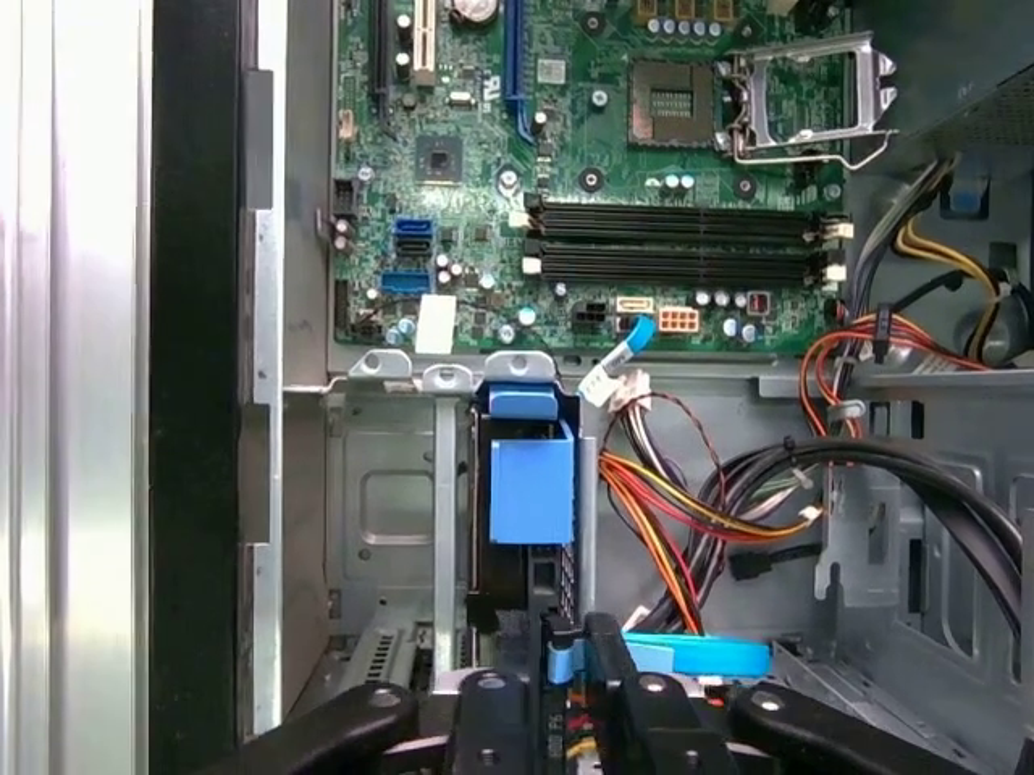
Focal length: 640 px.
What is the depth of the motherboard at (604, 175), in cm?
30.4
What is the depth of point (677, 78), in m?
0.30
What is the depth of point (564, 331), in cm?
30.0
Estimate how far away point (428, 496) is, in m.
0.31
